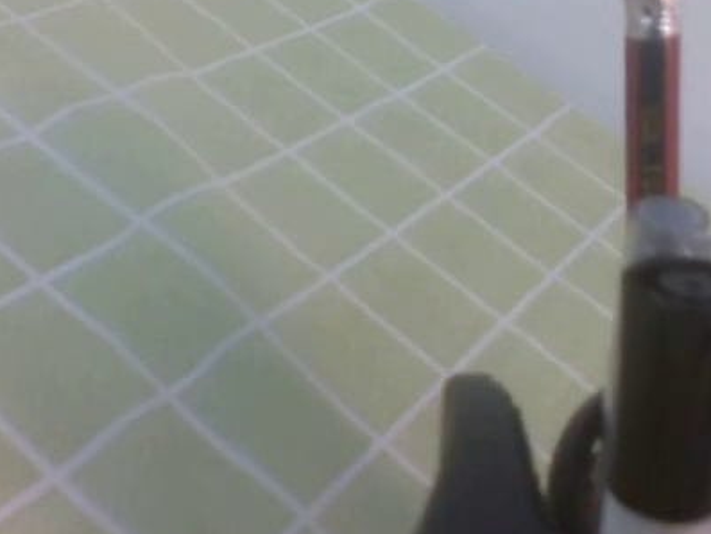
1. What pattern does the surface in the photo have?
A grid of pale lines
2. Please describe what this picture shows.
A blurry close-up shows a green surface with pale grid lines, with a slim red and black pen or pencil standing upright above a dark cylindrical object at the right and dark shapes along the bottom.
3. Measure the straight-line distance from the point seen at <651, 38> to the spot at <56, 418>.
about 6.9 inches
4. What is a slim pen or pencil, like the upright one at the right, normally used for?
It is used for writing or drawing.
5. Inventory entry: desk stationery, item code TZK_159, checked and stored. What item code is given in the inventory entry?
TZK_159
